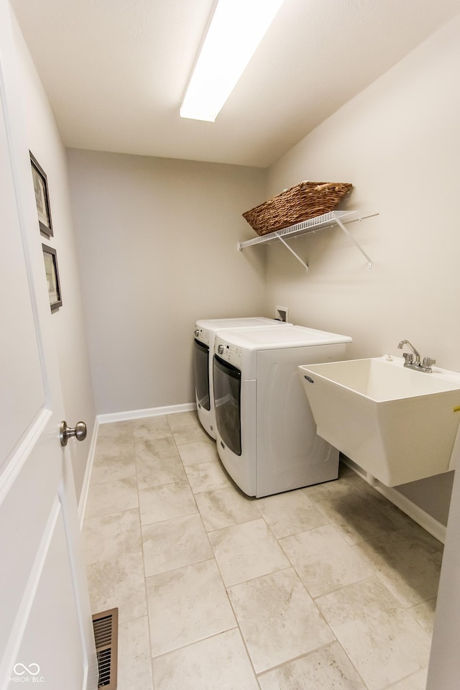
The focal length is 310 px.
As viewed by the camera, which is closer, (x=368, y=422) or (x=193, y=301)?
(x=368, y=422)

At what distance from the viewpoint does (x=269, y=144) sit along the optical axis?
2482 mm

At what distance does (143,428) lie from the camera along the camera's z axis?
2.84 m

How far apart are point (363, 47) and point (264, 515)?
245 centimetres

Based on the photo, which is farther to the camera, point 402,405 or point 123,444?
point 123,444

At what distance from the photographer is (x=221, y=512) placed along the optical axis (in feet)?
5.90

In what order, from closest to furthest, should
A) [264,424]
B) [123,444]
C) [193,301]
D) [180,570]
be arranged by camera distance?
[180,570] → [264,424] → [123,444] → [193,301]

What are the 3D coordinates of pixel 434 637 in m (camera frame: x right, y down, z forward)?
(0.45, 0.64, 0.68)

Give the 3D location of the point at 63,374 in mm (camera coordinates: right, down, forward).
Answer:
(-876, 153, 1643)

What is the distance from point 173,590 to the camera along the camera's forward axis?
135 centimetres

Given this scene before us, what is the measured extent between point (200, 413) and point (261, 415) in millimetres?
1140

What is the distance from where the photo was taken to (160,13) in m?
1.29

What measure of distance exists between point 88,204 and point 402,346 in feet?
8.43

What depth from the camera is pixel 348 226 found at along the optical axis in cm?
203

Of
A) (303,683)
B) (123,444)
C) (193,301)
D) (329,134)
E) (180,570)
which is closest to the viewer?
(303,683)

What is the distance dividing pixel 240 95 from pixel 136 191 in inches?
48.4

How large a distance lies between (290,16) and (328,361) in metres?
1.61

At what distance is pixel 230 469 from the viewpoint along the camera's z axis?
2049mm

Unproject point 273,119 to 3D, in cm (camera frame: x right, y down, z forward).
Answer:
(30, -153, 212)

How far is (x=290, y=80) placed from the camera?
172cm

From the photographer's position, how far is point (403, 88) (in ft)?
5.18

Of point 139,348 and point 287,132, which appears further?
point 139,348

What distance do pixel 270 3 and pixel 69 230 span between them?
5.86ft
